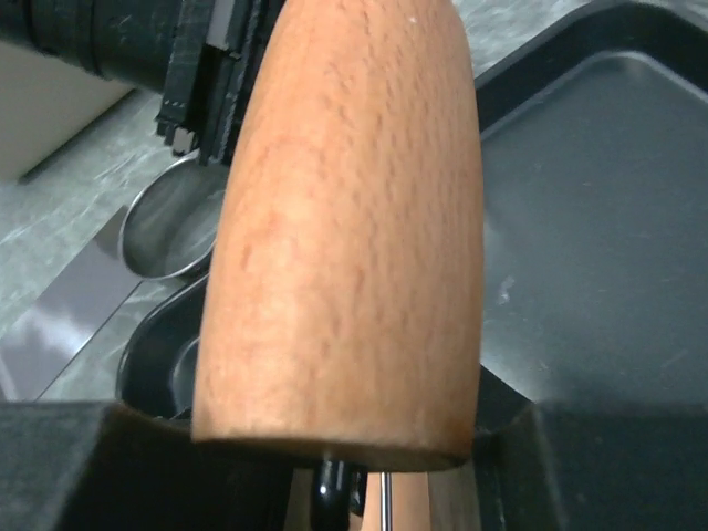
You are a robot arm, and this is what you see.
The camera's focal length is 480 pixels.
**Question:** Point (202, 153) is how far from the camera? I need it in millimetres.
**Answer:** 224 millimetres

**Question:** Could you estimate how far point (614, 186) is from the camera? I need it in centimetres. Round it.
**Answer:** 22 centimetres

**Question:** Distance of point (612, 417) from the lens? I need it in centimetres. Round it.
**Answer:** 3 centimetres

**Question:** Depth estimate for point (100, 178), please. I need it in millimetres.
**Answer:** 396 millimetres

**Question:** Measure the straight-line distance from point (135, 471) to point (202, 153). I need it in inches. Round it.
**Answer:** 8 inches

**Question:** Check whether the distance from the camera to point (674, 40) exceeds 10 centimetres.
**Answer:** Yes

